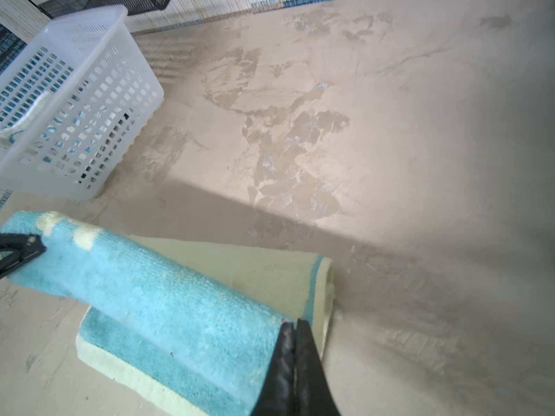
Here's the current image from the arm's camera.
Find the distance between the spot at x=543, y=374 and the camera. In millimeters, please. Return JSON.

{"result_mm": 112}

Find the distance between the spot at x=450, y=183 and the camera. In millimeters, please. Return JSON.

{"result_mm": 162}

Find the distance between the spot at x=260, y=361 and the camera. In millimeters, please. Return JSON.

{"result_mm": 112}

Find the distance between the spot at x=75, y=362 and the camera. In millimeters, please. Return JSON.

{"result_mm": 258}

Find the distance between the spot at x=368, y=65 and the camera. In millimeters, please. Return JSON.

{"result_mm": 237}

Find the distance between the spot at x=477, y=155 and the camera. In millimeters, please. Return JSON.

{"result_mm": 161}

